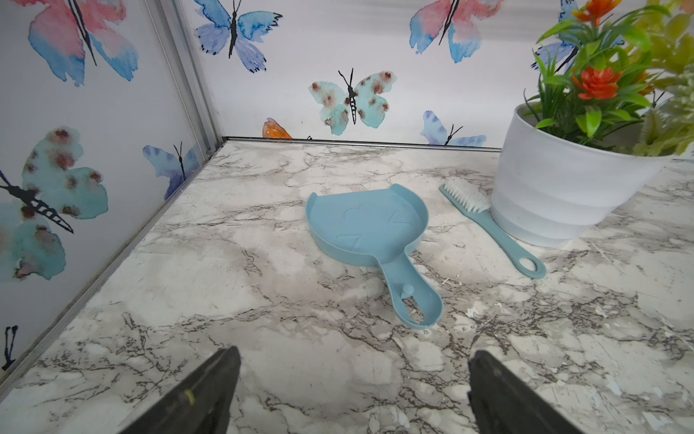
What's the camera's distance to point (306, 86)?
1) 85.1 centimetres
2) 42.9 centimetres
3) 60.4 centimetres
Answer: 2)
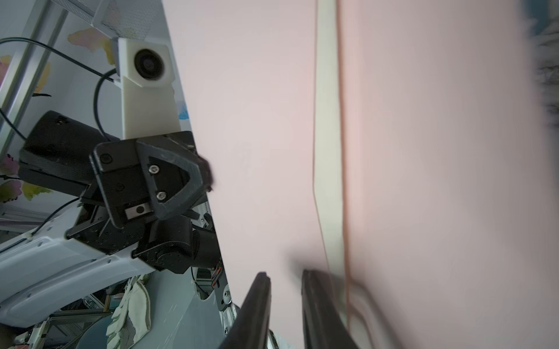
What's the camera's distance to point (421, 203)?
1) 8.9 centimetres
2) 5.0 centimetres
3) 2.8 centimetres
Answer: 2)
